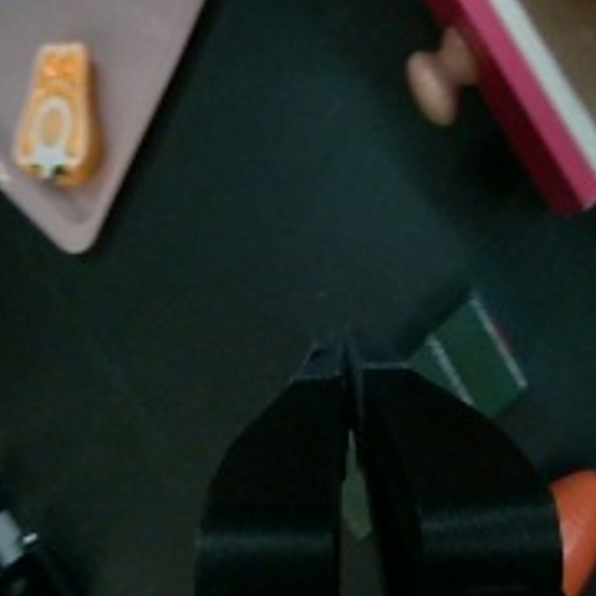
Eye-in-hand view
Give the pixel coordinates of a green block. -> (465, 363)
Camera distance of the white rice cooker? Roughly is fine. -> This image doesn't seem to have a white rice cooker in it.
